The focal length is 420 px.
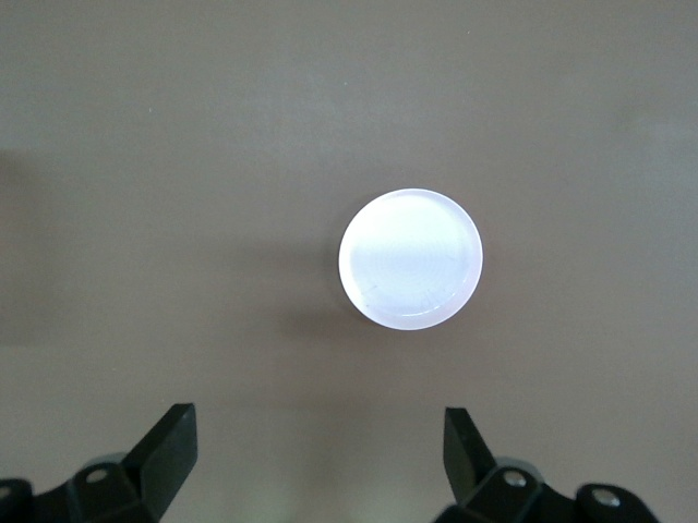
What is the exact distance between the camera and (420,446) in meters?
0.62

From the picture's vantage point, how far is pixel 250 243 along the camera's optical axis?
549 mm

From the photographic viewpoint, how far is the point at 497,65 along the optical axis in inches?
20.30

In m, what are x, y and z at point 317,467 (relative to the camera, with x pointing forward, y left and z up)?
(0.618, 0.050, -0.301)

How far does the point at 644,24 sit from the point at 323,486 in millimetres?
750

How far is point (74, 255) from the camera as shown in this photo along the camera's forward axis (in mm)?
545

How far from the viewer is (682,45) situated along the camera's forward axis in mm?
517

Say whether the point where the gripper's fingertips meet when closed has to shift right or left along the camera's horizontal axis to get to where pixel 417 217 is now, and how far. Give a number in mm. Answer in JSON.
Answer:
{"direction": "right", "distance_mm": 95}

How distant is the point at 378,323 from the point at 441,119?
10.71 inches

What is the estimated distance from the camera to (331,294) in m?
0.57

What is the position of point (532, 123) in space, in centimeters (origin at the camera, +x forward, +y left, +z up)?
(53.1, -22.9, 17.7)

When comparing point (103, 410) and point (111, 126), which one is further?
point (103, 410)

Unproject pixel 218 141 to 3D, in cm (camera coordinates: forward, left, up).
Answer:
(52.3, 16.5, 15.2)

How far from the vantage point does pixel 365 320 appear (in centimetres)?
57.6

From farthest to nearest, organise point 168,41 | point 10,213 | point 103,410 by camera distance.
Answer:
point 103,410
point 10,213
point 168,41

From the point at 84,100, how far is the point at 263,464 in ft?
1.77

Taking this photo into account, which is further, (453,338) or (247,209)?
(453,338)

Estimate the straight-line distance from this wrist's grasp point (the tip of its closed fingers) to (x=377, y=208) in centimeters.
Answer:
39.7

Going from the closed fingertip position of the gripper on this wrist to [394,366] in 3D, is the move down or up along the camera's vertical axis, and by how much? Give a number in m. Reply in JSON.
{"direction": "down", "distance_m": 0.085}

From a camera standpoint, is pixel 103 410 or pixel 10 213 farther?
pixel 103 410

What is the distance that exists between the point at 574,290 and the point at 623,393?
0.595 ft

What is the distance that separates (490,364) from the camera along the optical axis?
1.949ft

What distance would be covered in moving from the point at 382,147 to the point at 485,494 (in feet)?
1.56

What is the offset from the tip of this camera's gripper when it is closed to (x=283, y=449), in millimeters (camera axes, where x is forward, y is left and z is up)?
(446, 89, -211)

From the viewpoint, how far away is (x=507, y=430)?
616 millimetres

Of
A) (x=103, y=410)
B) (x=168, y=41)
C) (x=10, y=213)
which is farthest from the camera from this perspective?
(x=103, y=410)

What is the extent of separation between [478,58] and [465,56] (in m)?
0.02
